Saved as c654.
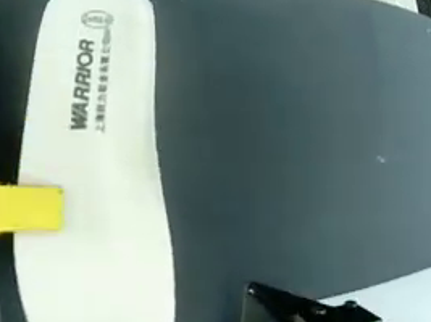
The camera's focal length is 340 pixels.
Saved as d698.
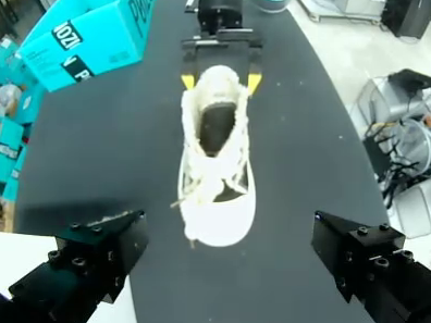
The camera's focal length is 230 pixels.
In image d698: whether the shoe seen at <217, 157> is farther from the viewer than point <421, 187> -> nope
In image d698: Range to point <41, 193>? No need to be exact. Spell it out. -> thirty-five centimetres
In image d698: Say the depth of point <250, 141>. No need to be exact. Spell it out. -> thirty-four centimetres
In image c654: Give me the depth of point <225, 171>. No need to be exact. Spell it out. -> thirty-five centimetres
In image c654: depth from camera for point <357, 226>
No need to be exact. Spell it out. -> forty-two centimetres
